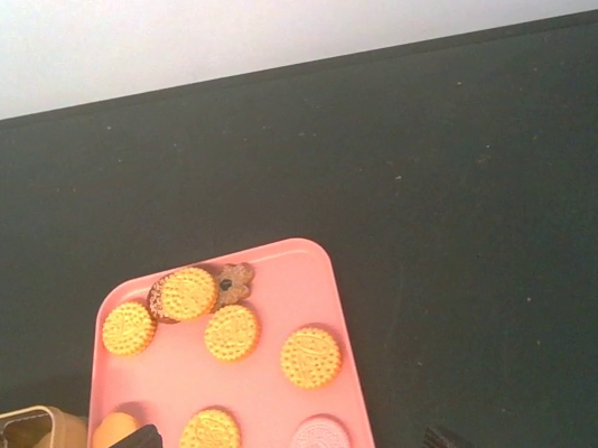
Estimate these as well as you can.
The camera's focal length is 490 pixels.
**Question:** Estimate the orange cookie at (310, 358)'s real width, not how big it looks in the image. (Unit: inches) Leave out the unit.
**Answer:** 1.8

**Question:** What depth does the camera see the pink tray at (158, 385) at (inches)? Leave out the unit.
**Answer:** 15.7

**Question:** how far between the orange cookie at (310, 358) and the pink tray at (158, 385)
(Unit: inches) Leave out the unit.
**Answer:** 5.2

